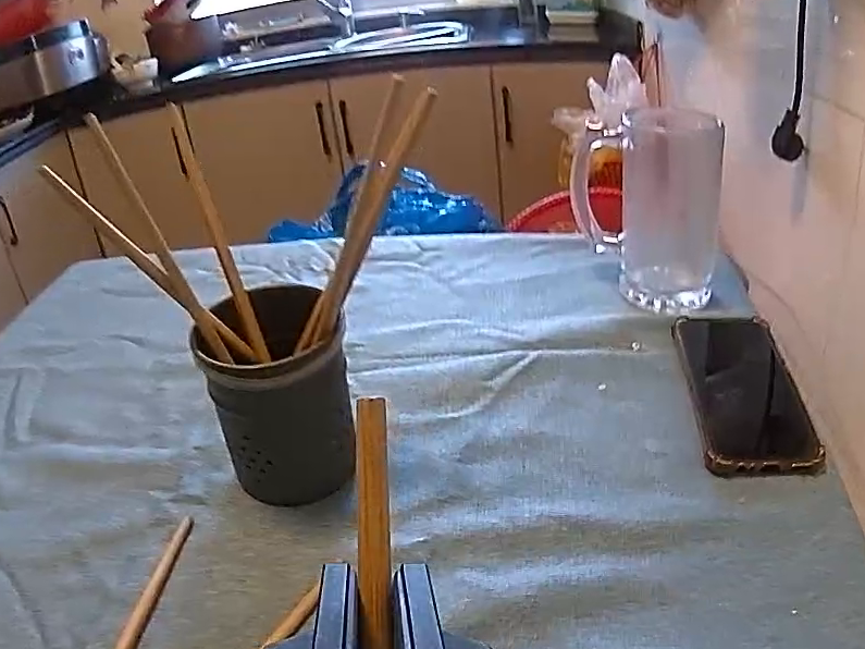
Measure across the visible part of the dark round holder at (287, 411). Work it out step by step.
Real size ≈ 12.3 cm
Edge pixels: (252, 290), (325, 497)
Apparent size = √((325 − 252)² + (497 − 290)²) = 219 px
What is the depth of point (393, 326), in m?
0.519
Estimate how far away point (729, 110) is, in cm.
76.2
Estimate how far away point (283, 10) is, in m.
1.810
